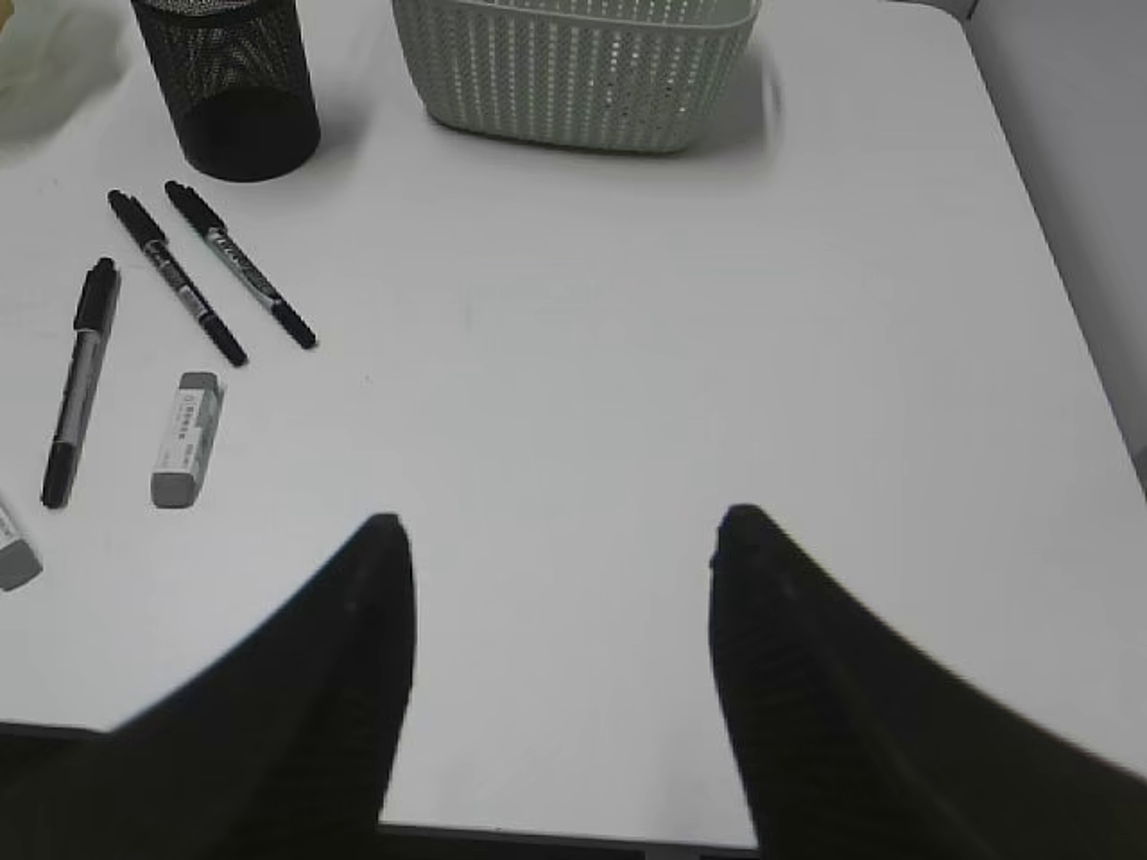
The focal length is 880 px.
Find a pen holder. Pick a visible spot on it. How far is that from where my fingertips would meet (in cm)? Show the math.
Where the fingertips would meet: pixel (568, 581), depth ≈ 12.1 cm
Pen holder: pixel (228, 79), depth ≈ 43.5 cm
Ahead = object depth - fingertip depth = 43.5 - 12.1 = 31.4 cm
Right of the fingertips ≈ -17.0 cm
Down from the fingertips ≈ -18.2 cm
Distance = √(ahead² + right² + down²) = √(31.4² + (-17.0)² + (-18.2)²) = 40.1 cm
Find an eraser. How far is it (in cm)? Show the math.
Pixel: (187, 439)
Edges: (170, 507), (206, 374)
Size in pixels = √((206 - 170)² + (507 - 374)²) = 138 px
Actual size ≈ 6.1 cm
Distance from the camera = focal length · actual size / size in pixels = 880 · 6.1 / 138 = 38.9 cm
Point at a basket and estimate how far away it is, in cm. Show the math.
Pixel: (574, 74)
Edges: (411, 77), (730, 77)
Size in pixels = 730 - 411 = 319 px
Actual size ≈ 17.4 cm
Distance from the camera = focal length · actual size / size in pixels = 880 · 17.4 / 319 = 48.0 cm
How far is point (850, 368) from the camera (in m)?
0.425
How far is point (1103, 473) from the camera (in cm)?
39.8
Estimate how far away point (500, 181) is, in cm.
49.0
